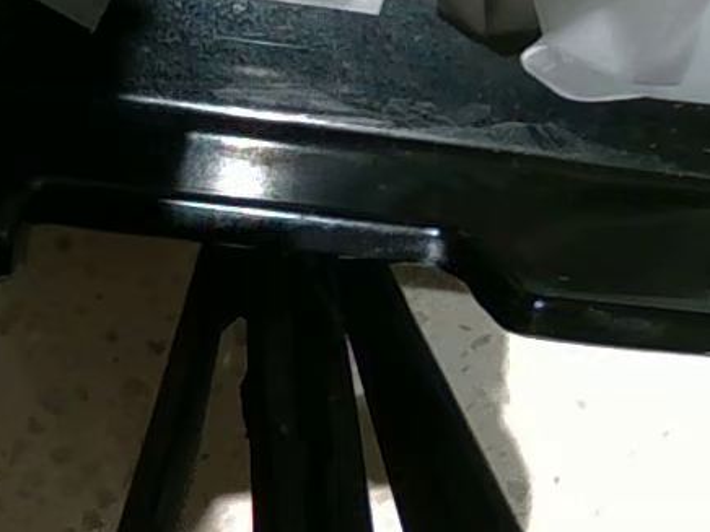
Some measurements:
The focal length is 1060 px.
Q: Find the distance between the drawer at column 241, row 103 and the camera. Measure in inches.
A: Approximately 5.4 in
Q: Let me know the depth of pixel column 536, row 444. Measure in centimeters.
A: Approximately 16.9 cm
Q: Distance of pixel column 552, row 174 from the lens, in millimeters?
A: Approximately 140 mm
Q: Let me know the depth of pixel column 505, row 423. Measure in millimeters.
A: Approximately 166 mm
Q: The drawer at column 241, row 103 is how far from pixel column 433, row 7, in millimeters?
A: Approximately 27 mm
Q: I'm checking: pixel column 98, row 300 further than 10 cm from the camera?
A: Yep
